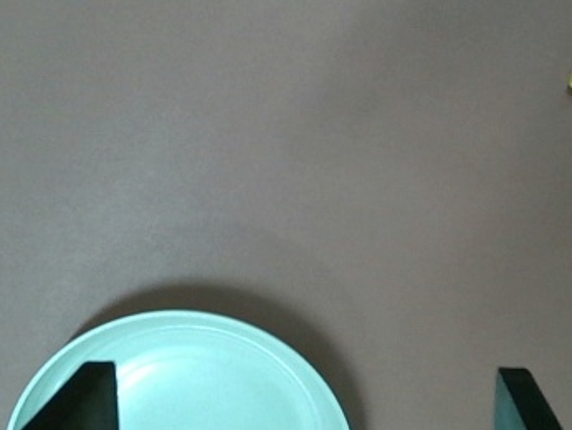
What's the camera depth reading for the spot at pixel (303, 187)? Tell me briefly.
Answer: Approximately 36.9 cm.
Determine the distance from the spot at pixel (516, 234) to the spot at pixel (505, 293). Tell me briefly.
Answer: Approximately 3.7 cm.
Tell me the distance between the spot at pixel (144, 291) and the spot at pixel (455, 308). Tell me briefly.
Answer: Around 18.3 cm.
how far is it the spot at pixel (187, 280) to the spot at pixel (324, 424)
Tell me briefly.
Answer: Roughly 11.7 cm in a straight line.
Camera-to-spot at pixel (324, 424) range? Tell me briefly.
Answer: Its depth is about 38.8 cm.
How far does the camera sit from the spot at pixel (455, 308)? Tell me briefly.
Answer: That's 38.1 cm.
